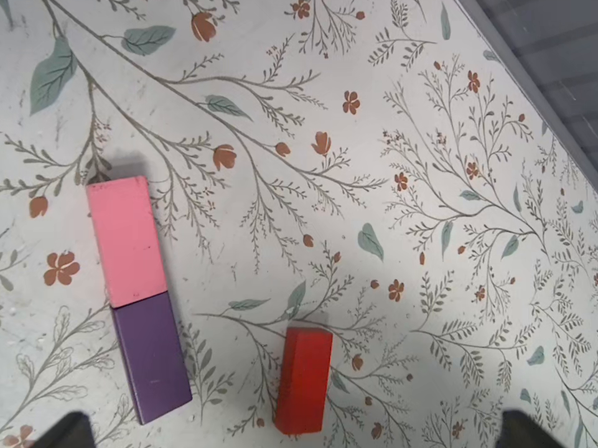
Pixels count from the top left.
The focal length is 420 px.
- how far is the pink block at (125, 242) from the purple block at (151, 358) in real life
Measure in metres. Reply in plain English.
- The distance from the purple block at (151, 358) to the pink block at (125, 242) is 0.059 metres.
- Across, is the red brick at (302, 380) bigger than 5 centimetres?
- no
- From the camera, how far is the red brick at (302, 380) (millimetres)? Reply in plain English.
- From where the picture was taken, the red brick at (302, 380) is about 267 millimetres away.
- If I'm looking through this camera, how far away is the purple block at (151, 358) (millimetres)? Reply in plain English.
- The purple block at (151, 358) lies at roughly 219 millimetres from the camera.
